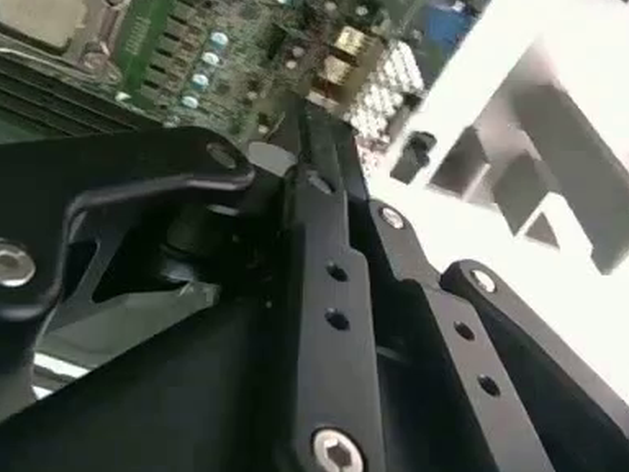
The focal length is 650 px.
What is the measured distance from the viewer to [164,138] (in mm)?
110

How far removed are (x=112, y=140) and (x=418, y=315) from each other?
5.6cm

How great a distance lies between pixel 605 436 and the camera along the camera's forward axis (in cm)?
10.0

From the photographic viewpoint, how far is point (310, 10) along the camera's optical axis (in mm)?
329

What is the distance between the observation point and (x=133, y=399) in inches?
2.79

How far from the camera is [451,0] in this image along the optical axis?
216 mm

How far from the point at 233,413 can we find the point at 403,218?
0.07 m

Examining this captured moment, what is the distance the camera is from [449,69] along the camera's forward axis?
192 millimetres

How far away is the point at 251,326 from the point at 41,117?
1.044ft

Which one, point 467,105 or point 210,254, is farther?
point 467,105

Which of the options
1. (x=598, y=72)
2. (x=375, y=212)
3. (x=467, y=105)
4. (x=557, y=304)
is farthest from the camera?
(x=557, y=304)

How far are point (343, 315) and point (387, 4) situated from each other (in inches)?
7.83

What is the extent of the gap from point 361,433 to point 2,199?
52 mm

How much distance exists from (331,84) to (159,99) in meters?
0.10

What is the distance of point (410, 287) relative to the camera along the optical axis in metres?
0.11

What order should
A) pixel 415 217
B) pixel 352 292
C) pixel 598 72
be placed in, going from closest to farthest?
1. pixel 352 292
2. pixel 598 72
3. pixel 415 217

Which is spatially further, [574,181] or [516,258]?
[516,258]

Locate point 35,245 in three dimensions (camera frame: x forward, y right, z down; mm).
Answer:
(77, -34, 1)

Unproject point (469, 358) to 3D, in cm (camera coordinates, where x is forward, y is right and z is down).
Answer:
(9.2, 2.1, 1.6)

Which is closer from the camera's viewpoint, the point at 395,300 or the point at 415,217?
the point at 395,300

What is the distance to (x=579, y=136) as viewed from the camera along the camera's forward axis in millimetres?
335

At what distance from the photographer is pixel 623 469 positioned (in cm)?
9.5

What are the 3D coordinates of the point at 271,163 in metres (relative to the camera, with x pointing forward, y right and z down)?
(0.132, -0.009, -0.015)
